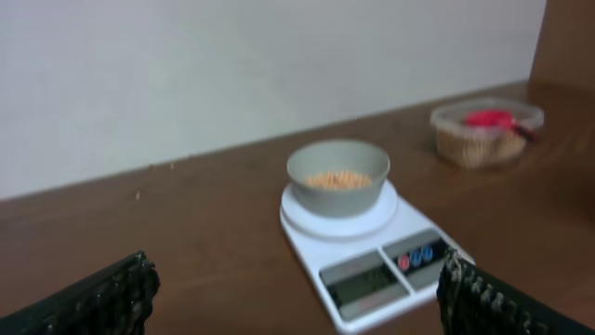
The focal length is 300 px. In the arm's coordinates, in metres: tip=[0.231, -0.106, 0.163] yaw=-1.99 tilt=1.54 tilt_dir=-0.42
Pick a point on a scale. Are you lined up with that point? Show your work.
Scale: pixel (373, 265)
Spot straight below the gripper: below the image
Gap right in the image ≈ 0.060 m
Gap up in the image ≈ 0.147 m
Image right, in the arm's axes = (cos(yaw), sin(yaw)) = (cos(-1.99), sin(-1.99)) = (-0.407, -0.913)
Image up, in the arm's axes = (-sin(yaw), cos(yaw)) = (0.913, -0.407)
Move = gap right × image right + gap up × image up = 0.060 × (-0.407, -0.913) + 0.147 × (0.913, -0.407) = (0.110, -0.115) m
Goal = tip + move = (0.231, -0.106) + (0.110, -0.115) = (0.341, -0.221) m
Distance to move = √(0.110² + (-0.115)²) = 0.159 m
Lined up (within 0.02 m)? 0.159 ≥ 0.02, so no
